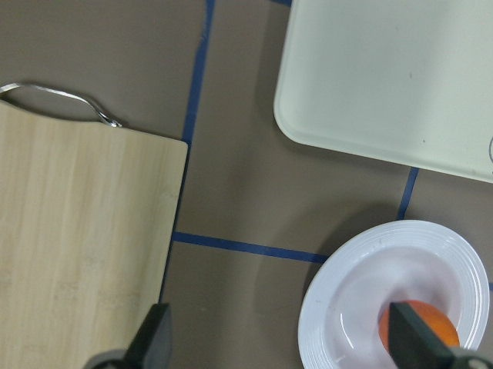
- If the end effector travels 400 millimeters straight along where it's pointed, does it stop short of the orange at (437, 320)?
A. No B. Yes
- A. No
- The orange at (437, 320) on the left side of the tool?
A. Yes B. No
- B. No
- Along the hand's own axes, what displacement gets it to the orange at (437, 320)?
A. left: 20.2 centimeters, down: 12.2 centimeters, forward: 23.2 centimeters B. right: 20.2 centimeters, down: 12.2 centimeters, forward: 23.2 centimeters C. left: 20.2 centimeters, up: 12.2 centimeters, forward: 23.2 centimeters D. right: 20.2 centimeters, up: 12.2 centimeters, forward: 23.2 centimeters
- B. right: 20.2 centimeters, down: 12.2 centimeters, forward: 23.2 centimeters
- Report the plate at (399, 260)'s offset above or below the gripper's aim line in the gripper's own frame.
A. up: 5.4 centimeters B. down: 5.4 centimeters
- B. down: 5.4 centimeters
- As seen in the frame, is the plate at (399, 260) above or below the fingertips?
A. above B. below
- A. above
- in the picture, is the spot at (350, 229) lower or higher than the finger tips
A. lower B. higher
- B. higher
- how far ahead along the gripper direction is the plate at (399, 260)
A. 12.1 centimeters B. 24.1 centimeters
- B. 24.1 centimeters
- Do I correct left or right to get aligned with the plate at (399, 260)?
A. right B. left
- A. right
